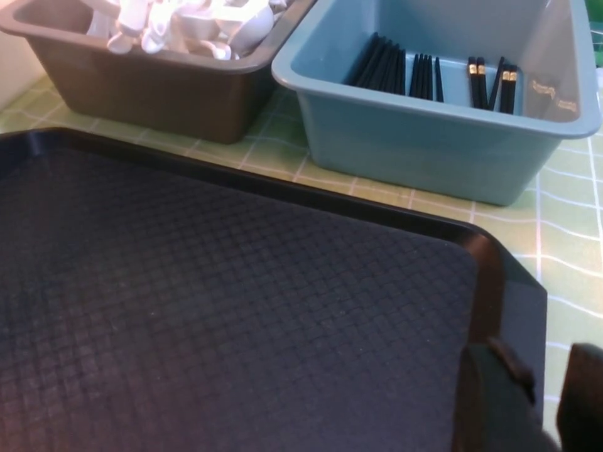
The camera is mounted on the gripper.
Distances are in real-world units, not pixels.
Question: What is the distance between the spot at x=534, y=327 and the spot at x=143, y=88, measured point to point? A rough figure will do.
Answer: About 34 centimetres.

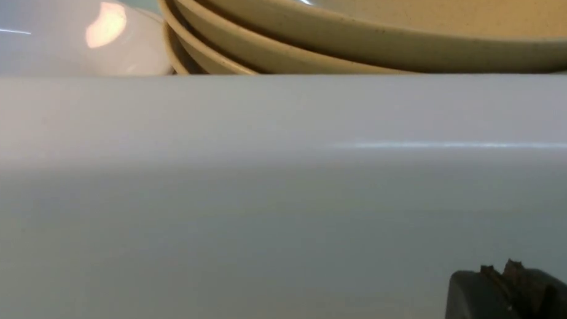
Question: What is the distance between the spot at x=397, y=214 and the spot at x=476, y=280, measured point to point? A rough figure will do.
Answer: About 5 centimetres.

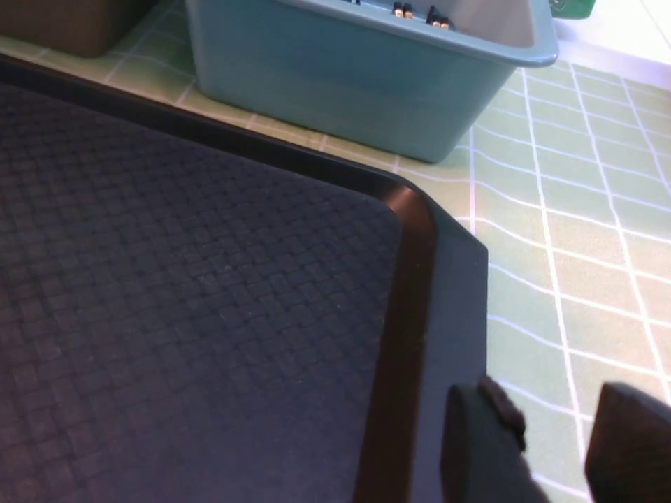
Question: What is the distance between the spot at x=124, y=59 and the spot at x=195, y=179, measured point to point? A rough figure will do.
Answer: About 13 centimetres.

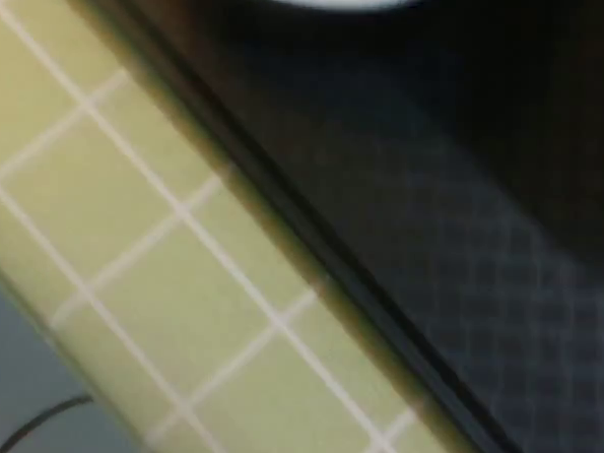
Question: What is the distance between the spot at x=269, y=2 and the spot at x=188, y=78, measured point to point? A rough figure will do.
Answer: About 4 centimetres.

